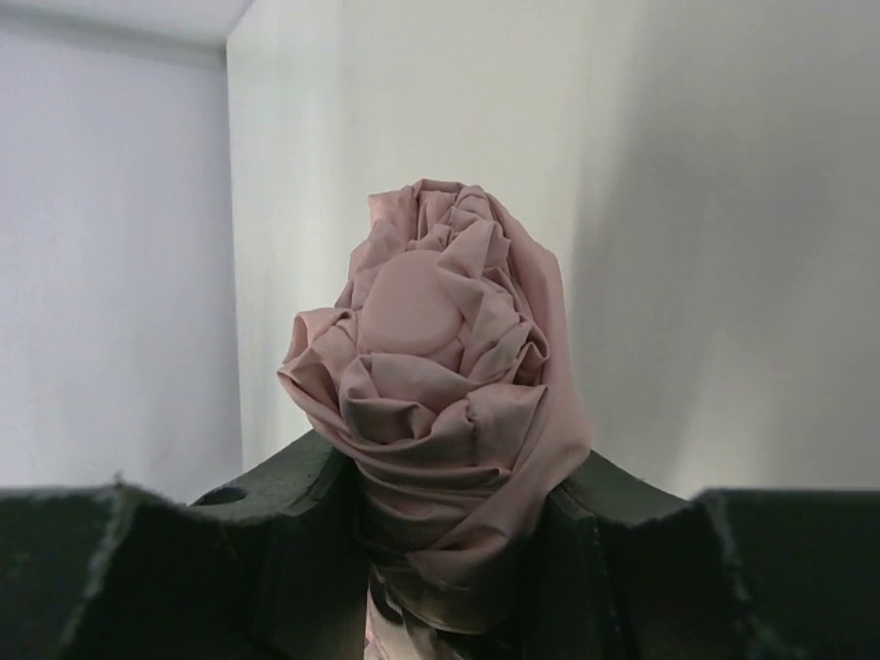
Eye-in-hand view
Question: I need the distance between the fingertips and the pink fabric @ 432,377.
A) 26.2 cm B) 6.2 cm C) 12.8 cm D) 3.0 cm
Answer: B

